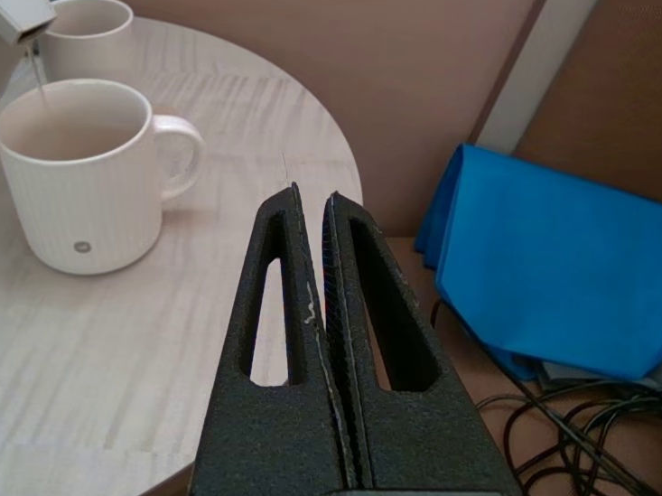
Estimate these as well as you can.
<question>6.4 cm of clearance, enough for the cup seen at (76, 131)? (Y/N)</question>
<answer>N</answer>
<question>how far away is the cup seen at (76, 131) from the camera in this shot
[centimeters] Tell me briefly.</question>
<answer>From the lens, the cup seen at (76, 131) is about 39.8 cm away.</answer>
